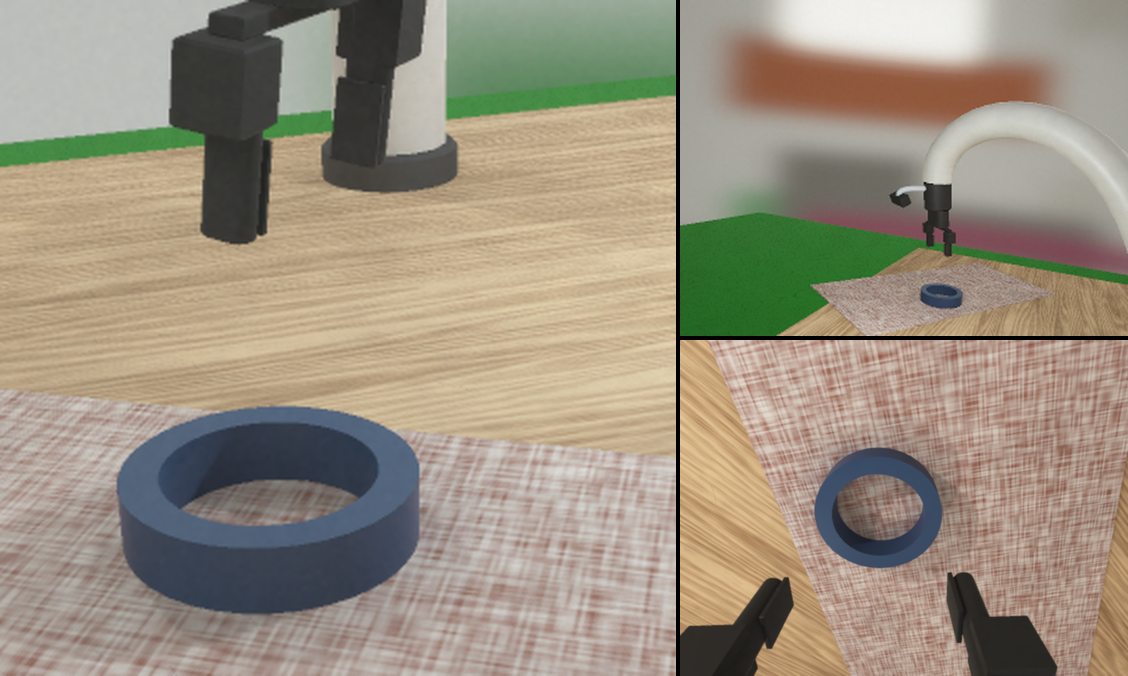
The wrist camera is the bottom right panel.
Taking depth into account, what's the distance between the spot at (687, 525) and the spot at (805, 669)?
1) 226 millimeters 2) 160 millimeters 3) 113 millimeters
1
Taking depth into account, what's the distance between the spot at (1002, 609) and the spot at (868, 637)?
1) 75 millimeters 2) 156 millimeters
2
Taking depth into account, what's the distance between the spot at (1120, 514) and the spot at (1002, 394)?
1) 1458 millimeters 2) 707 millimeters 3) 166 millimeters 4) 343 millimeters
3
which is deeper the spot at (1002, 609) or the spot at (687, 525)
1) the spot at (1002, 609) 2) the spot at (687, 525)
1
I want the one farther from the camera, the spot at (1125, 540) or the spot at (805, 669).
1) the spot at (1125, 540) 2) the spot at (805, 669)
2
